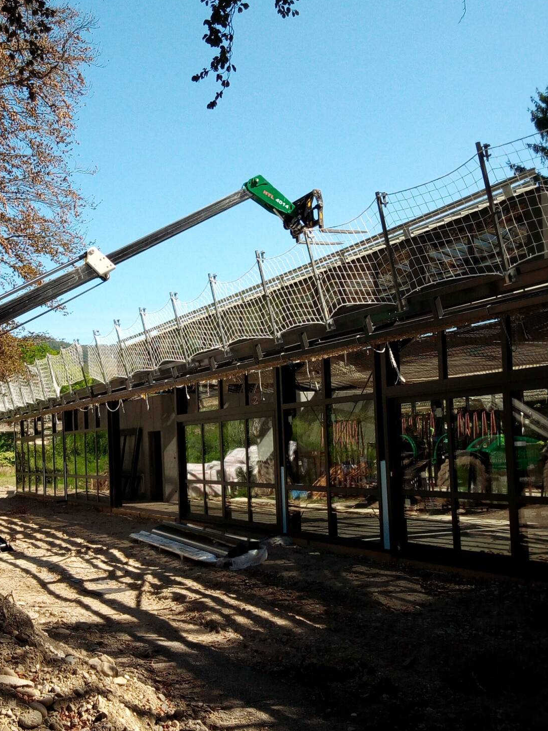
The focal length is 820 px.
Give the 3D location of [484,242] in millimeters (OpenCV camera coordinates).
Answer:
(1877, -1096, 7425)

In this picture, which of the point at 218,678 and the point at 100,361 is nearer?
the point at 218,678

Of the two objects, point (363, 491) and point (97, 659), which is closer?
point (97, 659)

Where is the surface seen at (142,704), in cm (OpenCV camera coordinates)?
(-83, 214, 522)

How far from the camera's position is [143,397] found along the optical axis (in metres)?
20.5

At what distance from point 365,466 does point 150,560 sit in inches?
147

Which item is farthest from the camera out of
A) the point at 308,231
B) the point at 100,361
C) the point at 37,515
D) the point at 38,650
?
the point at 37,515

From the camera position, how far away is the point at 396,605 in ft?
26.2

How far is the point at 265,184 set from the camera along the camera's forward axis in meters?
14.2

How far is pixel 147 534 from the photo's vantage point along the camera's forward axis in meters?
14.5

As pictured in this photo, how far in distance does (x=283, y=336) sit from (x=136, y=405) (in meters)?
10.3

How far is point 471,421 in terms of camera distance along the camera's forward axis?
8.83 m

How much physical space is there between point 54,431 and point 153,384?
10387 millimetres

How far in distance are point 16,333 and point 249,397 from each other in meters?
5.60

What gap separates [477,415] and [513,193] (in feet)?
8.76

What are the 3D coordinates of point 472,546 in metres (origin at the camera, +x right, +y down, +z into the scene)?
(2.09, 1.91, 8.83)

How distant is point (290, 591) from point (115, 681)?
158 inches

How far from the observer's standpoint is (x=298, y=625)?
7.70 metres

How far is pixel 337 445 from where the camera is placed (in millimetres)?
11301

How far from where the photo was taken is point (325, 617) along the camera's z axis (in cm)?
786

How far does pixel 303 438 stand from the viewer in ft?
39.9

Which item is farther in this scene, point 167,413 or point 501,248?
point 167,413

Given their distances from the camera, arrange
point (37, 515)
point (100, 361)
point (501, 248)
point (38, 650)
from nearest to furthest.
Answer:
point (38, 650)
point (501, 248)
point (100, 361)
point (37, 515)
